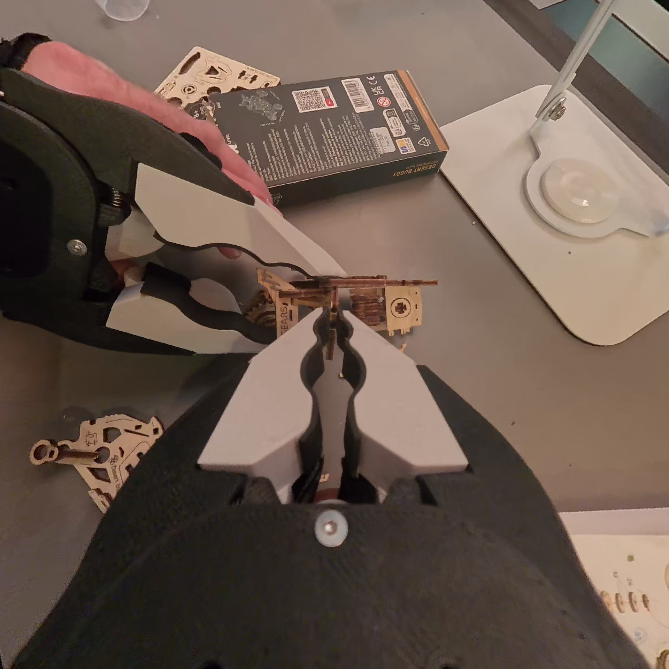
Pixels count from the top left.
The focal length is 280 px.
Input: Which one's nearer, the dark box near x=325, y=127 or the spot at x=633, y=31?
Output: the dark box near x=325, y=127
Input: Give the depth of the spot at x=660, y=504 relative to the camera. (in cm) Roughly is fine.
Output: 18cm
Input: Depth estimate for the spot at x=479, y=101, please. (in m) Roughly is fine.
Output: 0.27m
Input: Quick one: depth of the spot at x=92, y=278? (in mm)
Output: 114mm
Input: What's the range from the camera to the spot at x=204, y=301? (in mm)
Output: 160mm
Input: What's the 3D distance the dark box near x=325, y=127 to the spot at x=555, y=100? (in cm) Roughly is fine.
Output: 19cm
